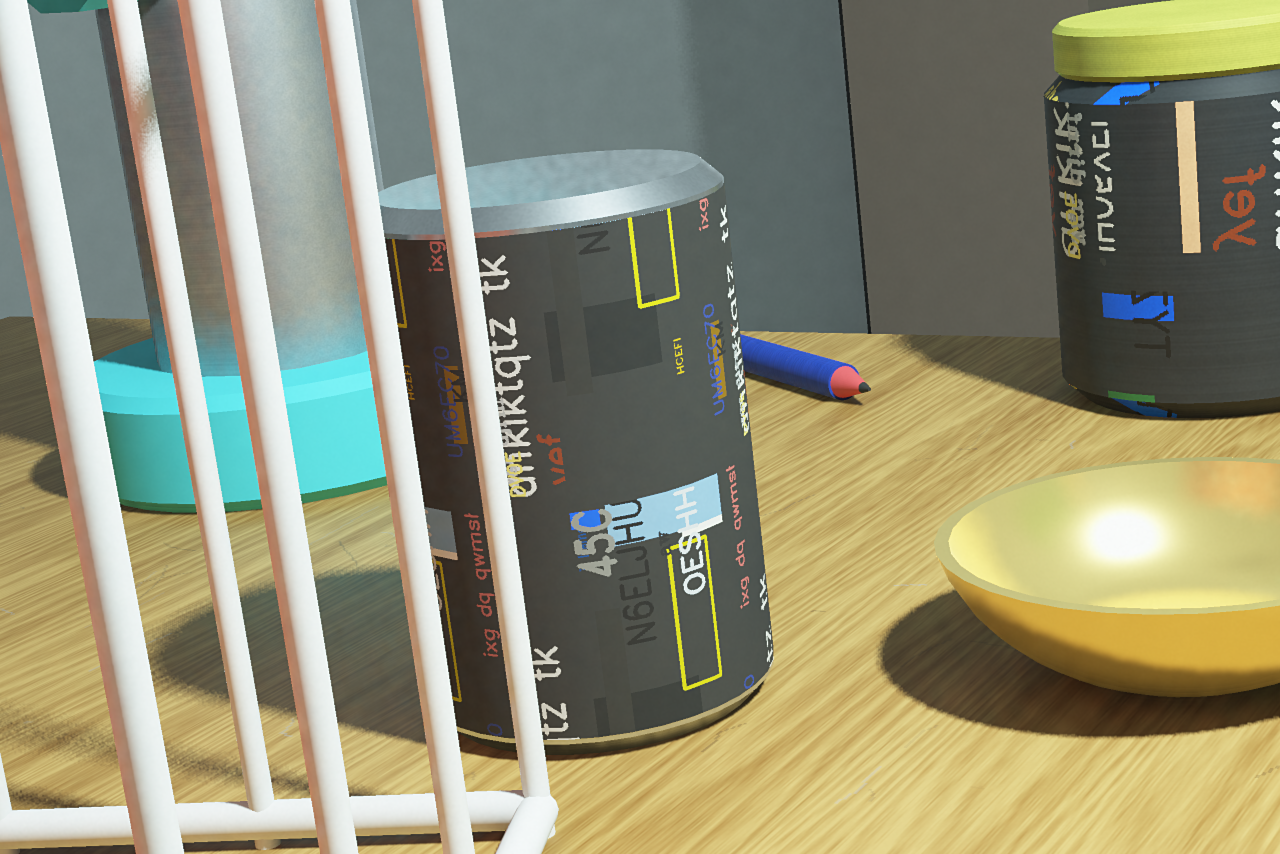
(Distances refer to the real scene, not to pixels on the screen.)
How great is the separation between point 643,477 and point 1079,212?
0.24 m

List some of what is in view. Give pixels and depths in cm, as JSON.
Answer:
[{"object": "can", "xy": [591, 444], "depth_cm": 40.3}]

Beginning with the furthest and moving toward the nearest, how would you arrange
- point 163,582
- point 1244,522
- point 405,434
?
point 163,582 → point 1244,522 → point 405,434

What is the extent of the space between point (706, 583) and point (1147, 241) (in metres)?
0.23

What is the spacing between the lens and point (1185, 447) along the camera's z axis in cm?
57.7

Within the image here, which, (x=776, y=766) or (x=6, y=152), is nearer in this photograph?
(x=6, y=152)

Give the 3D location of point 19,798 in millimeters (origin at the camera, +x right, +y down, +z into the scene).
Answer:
(-126, 75, 434)

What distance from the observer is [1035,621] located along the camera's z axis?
400 mm

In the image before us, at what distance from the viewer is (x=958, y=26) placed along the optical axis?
6.618 feet

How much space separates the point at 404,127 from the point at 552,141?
0.865 feet

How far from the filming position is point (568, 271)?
1.294ft

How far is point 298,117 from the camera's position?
2.054 ft

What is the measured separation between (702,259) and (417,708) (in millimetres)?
119

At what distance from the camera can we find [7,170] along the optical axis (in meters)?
0.20

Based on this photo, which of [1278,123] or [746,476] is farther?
[1278,123]

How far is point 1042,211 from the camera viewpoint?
6.637 feet

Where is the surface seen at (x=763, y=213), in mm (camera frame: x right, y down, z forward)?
(224, -388, 3885)

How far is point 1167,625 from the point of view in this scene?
1.265 ft
